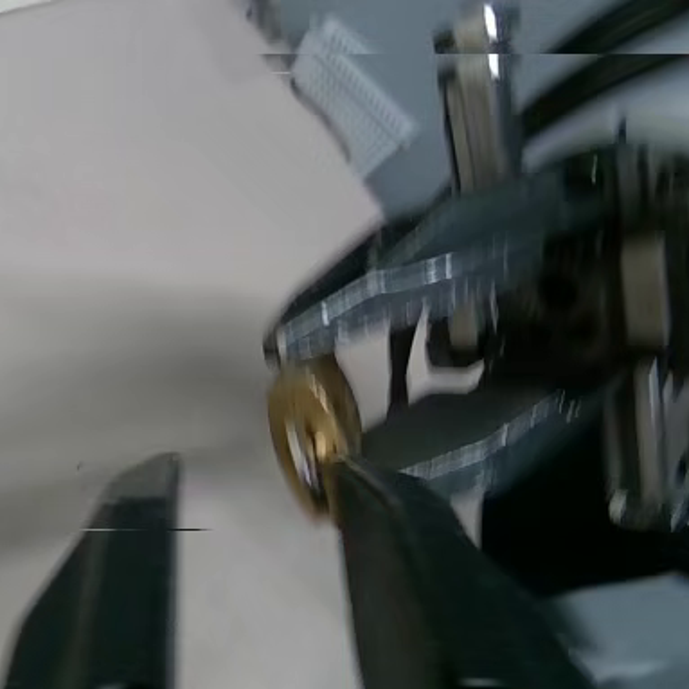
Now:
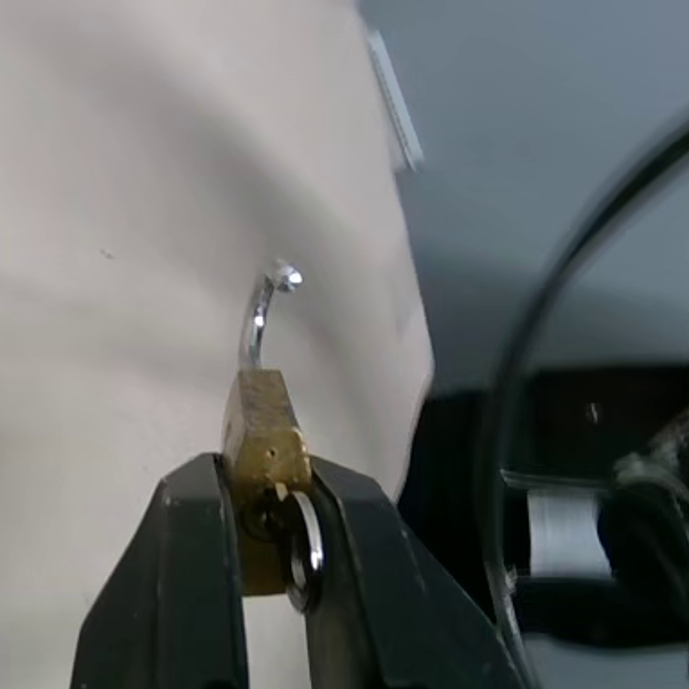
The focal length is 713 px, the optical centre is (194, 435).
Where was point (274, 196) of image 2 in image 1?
[232, 307]
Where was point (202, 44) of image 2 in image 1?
[110, 225]
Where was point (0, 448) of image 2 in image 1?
hidden
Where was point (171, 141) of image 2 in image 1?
[108, 329]
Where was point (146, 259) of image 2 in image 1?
[116, 448]
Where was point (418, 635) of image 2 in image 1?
on the gripper
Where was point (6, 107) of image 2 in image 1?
out of view
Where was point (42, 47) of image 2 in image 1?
out of view
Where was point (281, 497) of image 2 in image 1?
on the gripper
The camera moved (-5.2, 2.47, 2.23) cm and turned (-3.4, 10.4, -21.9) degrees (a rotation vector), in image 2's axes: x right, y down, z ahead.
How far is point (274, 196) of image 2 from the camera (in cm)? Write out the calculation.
Same point in image 1: (232, 307)
Lens distortion: small
Corrected for the turn = (232, 307) rotated by (3.4, -10.4, 21.9) degrees = (159, 263)
Disparity in x = 159 - 274 = -115 px
Pixels from centre = 159 - 194 = -35 px
Depth = (focal length * move right - pixels from centre * move ahead) / disparity = (713 * (-5.2) - (-35) * 2.23) / (-115) = (-3707.6 - (-78.05)) / (-115) = -3629.55 / (-115) = 31.6 cm
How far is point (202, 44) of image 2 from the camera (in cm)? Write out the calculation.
Same point in image 1: (110, 225)
Lens distortion: small
Corrected for the turn = (110, 225) rotated by (3.4, -10.4, 21.9) degrees = (73, 130)
Disparity in x = 73 - 202 = -129 px
Pixels from centre = 73 - 194 = -121 px
Depth = (focal length * move right - pixels from centre * move ahead) / disparity = (713 * (-5.2) - (-121) * 2.23) / (-129) = (-3707.6 - (-269.83)) / (-129) = -3437.77 / (-129) = 26.6 cm
